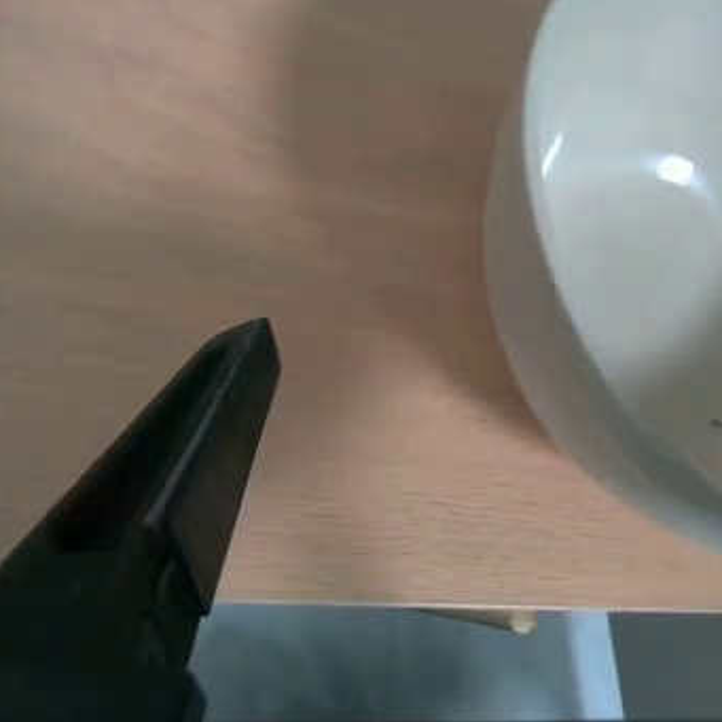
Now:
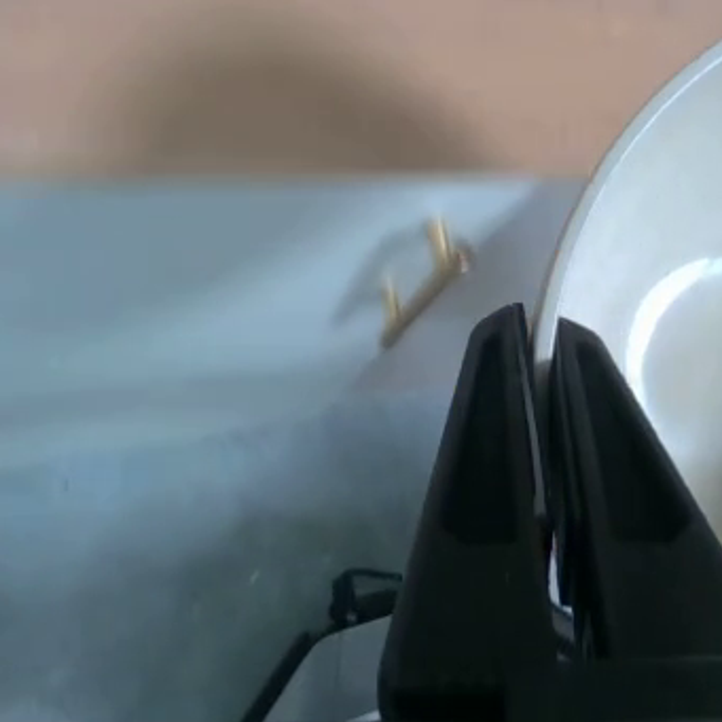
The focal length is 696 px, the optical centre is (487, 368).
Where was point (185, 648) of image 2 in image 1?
out of view
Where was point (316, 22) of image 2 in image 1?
[405, 360]
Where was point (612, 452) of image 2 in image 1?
on the gripper
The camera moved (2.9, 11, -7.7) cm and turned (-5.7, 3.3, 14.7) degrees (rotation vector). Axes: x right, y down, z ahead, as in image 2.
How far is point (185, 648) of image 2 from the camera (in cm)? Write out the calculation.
Same point in image 1: out of view, so can't triangulate
Depth ≈ 85.0 cm
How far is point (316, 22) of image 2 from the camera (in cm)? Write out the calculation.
Same point in image 1: (405, 360)
Lens distortion: small
Corrected for the turn = (405, 360) rotated by (5.7, -3.3, -14.7) degrees = (356, 317)
Parallax in y = 317 - 22 = 295 px
Pixels from centre = 317 - 368 = -51 px
Depth = (focal length * move down - pixels from centre * move ahead) / parallax = (696 * 11 - (-51) * (-7.7)) / 295 = (7656 - 392.7) / 295 = 7263.3 / 295 = 24.6 cm
